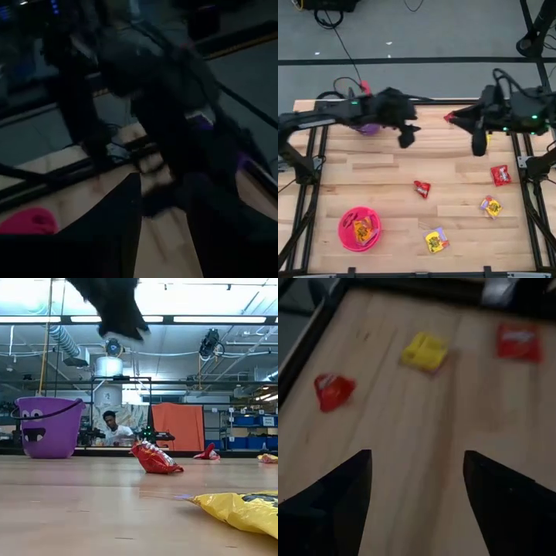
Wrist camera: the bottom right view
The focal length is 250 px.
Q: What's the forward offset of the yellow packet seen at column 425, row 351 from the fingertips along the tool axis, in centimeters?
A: 35.8
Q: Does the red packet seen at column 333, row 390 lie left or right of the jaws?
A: left
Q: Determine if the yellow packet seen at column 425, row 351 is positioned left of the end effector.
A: nope
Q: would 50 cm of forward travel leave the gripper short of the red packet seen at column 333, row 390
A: nope
